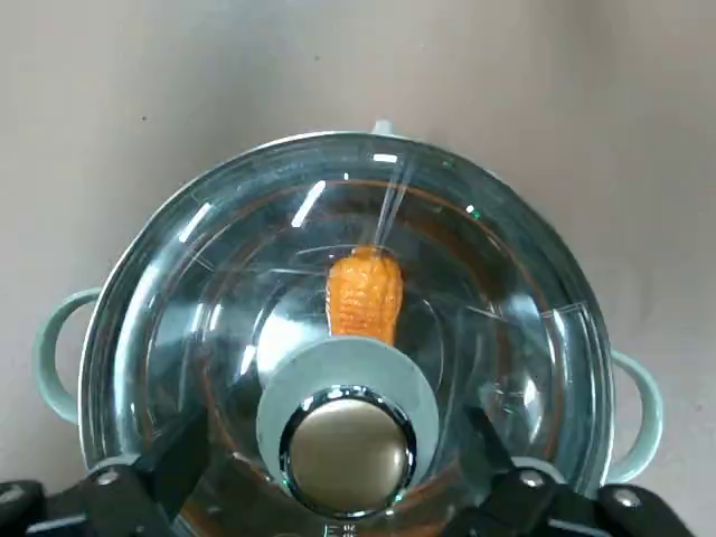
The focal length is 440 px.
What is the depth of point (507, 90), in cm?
33.4
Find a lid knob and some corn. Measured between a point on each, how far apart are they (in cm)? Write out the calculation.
Lid knob: pixel (348, 439), depth: about 11.8 cm
Corn: pixel (363, 293), depth: about 21.7 cm
Difference in the image plane: about 3.6 cm
Depth difference = 21.7 - 11.8 = 9.9 cm
Distance = sqrt(difference in the image plane^2 + depth difference^2) = sqrt(3.6^2 + 9.9^2) = 10.5 cm
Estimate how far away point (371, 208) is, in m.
0.202
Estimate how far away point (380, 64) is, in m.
0.333
